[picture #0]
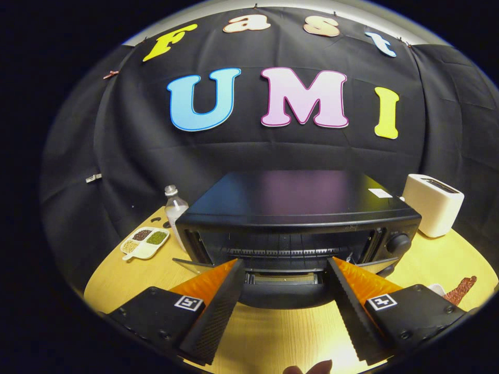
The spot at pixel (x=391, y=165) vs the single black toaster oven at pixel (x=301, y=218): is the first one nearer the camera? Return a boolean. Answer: False
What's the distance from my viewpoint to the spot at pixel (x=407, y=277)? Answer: 18.4 centimeters.
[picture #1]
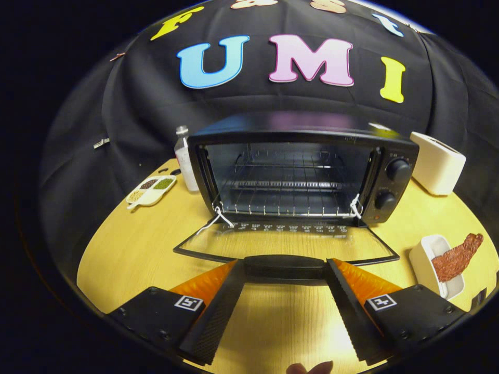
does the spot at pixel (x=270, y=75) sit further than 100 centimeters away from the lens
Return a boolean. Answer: False
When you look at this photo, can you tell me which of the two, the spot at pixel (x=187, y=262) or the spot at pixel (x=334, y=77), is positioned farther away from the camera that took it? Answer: The spot at pixel (x=334, y=77).
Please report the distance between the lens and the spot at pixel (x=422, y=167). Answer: 30.9 centimeters.
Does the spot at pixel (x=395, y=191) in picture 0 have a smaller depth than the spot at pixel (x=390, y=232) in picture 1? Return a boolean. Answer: False
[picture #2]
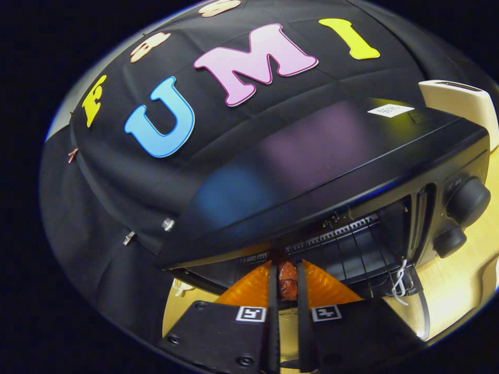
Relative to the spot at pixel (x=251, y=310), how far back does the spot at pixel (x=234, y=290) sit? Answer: 2.8 centimeters.
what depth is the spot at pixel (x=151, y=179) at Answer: 66.3 centimeters.
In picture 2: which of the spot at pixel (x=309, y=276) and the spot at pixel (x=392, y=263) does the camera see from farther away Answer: The spot at pixel (x=392, y=263).
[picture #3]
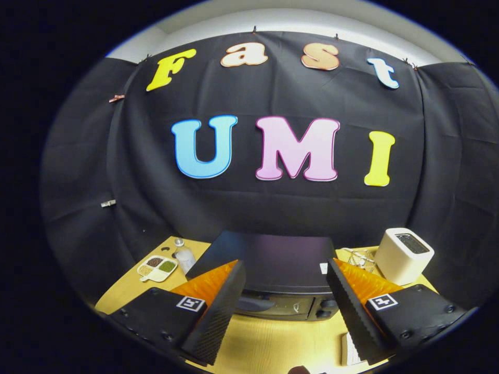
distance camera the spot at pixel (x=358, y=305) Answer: 5.5 centimeters.
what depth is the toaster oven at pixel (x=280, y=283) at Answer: 26.1 centimeters.
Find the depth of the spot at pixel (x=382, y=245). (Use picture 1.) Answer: 20.7 centimeters.
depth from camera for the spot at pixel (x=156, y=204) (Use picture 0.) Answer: 74.6 centimeters.
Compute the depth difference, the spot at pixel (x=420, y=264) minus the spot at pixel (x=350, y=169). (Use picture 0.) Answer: -43.5 centimeters.
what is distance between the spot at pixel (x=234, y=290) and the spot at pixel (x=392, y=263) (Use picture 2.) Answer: 17.9 centimeters.
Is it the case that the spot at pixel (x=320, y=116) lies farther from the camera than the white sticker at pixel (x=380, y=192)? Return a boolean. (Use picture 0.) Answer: True
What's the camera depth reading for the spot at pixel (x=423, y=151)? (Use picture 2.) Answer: 4.7 centimeters.
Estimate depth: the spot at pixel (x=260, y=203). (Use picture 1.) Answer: 32.7 centimeters.
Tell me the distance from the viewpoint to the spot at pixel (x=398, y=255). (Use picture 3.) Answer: 31.8 centimeters.
